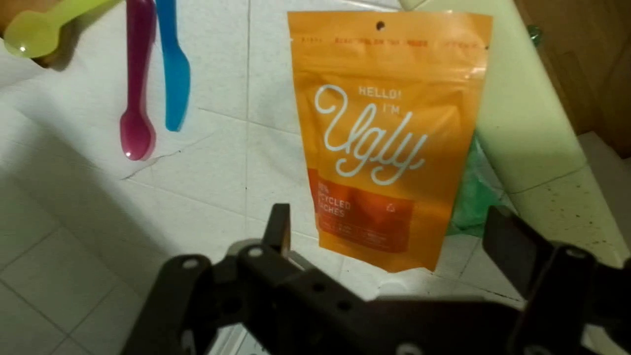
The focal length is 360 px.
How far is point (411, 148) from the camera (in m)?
0.244
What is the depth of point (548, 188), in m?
0.266
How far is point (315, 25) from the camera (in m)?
0.251
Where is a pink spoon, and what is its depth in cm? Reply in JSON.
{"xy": [138, 84], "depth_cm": 32.3}
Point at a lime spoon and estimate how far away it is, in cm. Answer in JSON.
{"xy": [37, 32], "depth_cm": 29.7}
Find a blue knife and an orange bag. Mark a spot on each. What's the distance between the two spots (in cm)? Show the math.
Blue knife: pixel (176, 84), depth: about 31.5 cm
Orange bag: pixel (384, 133), depth: about 25.2 cm
Gap across the image: about 17.7 cm
Depth gap = 31.5 - 25.2 = 6.3 cm
Distance = sqrt(gap across the image^2 + depth gap^2) = sqrt(17.7^2 + 6.3^2) = 18.8 cm
